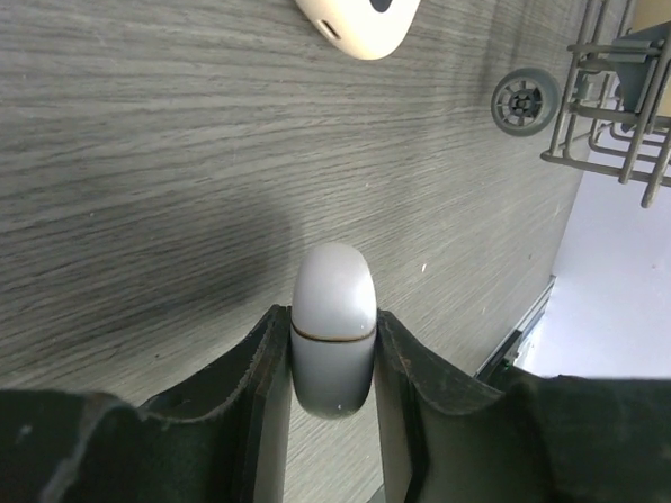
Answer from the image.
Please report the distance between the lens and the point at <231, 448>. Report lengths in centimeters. 6.1cm
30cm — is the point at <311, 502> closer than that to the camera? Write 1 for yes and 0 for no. 1
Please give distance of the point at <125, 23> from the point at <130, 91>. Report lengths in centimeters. 1.3cm
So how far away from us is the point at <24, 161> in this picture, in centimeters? 8.6cm
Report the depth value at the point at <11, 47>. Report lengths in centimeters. 7.9cm
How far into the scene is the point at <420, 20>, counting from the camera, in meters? 0.179m
